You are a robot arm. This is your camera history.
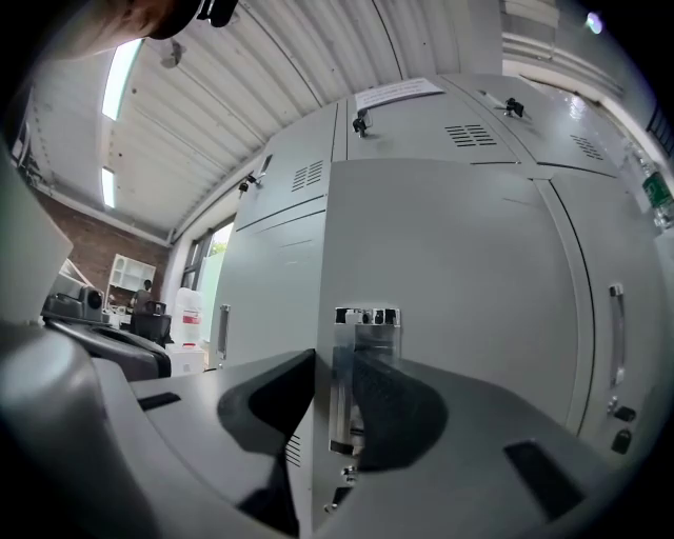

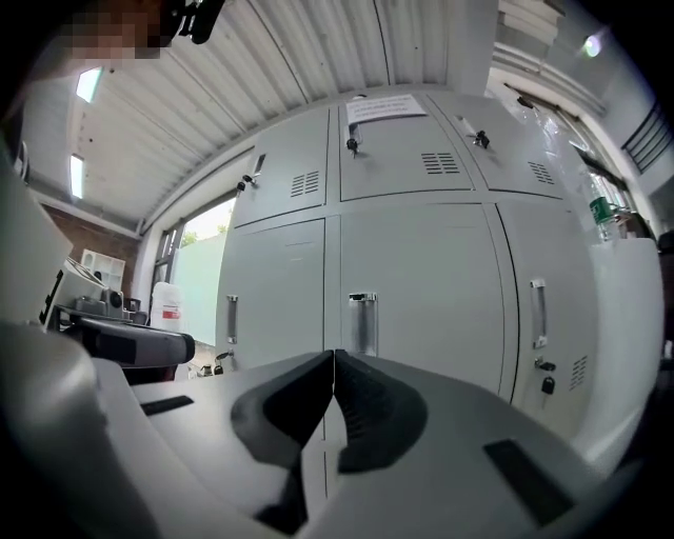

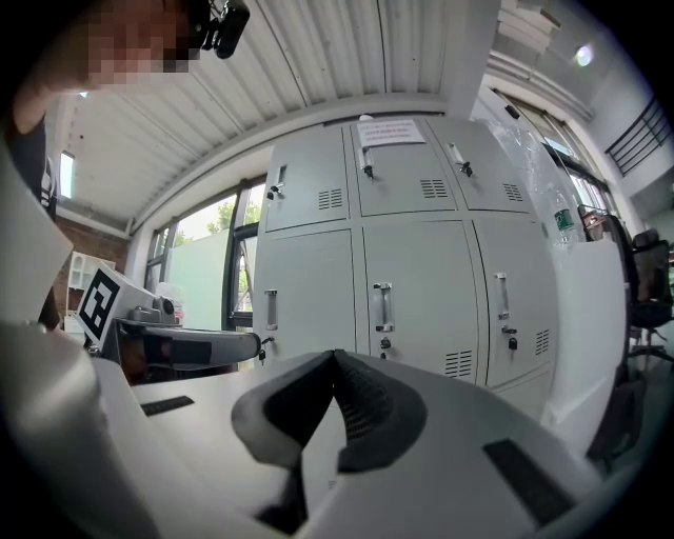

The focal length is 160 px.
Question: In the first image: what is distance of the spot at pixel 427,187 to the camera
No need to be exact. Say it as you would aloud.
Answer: Seventeen centimetres

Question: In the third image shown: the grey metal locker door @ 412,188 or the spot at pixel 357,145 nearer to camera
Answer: The grey metal locker door @ 412,188

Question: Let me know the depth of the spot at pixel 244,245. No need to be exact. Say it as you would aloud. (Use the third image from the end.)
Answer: Thirty centimetres

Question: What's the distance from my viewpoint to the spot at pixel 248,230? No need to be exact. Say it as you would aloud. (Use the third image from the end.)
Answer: Thirty-two centimetres

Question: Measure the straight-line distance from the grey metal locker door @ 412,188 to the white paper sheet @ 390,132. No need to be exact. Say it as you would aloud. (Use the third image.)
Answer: Twenty-seven centimetres

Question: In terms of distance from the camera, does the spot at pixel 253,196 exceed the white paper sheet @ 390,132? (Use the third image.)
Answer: Yes

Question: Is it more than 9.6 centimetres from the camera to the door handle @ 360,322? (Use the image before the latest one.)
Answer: Yes

